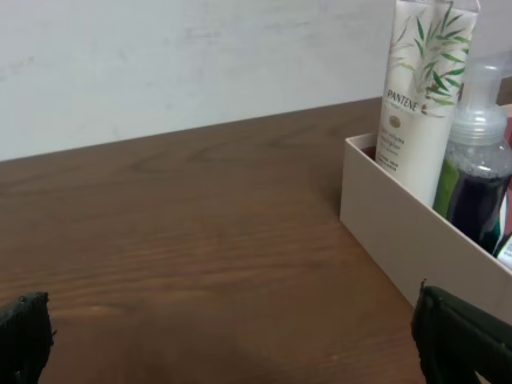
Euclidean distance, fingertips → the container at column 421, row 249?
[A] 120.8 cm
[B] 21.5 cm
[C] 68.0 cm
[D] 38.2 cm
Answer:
B
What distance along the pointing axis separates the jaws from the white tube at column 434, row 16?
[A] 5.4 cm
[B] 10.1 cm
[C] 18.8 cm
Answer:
C
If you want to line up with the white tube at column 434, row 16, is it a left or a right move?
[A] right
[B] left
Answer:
A
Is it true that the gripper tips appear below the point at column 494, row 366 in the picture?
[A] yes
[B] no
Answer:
B
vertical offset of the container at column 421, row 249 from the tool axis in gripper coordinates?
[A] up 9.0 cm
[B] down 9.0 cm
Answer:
B
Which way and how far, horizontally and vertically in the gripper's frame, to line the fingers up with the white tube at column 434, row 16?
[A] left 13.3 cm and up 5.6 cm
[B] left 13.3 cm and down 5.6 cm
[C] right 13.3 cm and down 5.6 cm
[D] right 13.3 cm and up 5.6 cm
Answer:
D
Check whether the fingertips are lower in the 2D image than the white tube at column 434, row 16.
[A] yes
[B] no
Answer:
A
